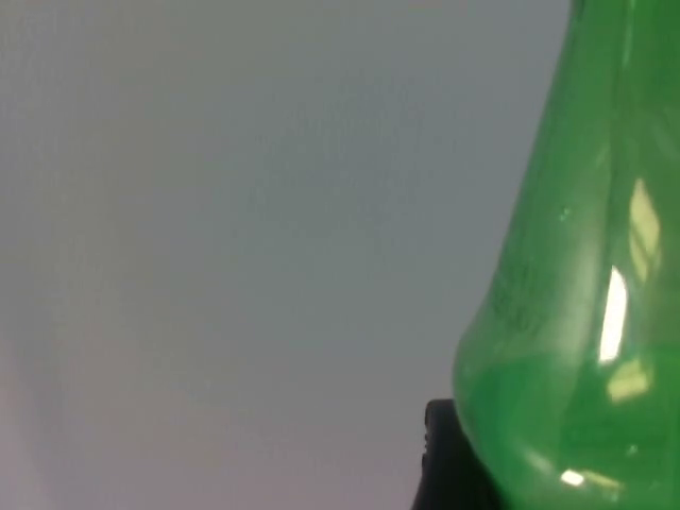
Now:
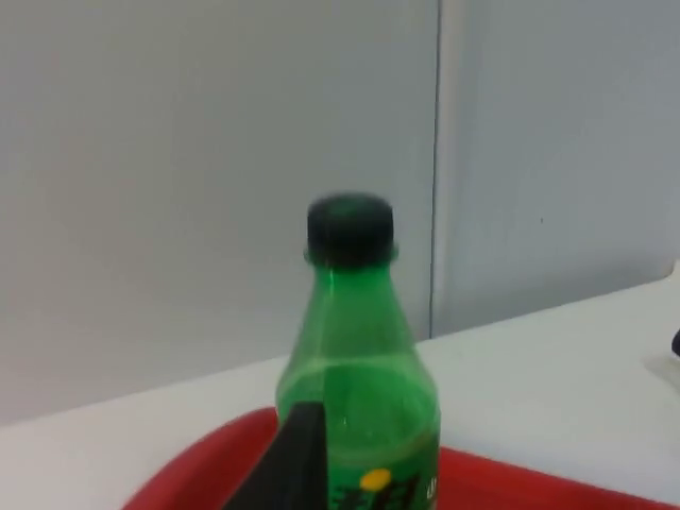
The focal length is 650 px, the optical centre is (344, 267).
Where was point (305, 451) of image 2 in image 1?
on the gripper
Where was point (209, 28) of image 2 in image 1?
[354, 313]
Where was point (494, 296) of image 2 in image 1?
out of view
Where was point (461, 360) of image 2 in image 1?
out of view
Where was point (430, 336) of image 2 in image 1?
out of view
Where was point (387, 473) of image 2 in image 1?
out of view
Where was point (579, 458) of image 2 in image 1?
out of view
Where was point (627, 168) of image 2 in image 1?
out of view
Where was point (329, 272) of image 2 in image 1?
moved
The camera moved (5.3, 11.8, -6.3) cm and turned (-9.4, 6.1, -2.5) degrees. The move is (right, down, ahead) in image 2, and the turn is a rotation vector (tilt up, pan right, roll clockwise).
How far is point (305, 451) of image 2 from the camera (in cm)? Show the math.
In image 1: it moves with the camera, so can't triangulate
Depth by eye ≈ 9.6 cm
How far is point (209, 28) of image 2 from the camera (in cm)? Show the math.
In image 1: (354, 313)
Lens distortion: small
Without the rotation = (354, 313) rotated by (9.4, -6.1, 2.5) degrees = (285, 205)
Disparity in y = 205 − 28 = 177 px
Pixels from centre = 205 − 267 = -62 px
Depth = (focal length × move down − pixels from centre × move ahead) / disparity = (650 × 11.8 − (-62) × (-6.3)) / 177 = (7670 − 390.6) / 177 = 7279.4 / 177 = 41.1 cm
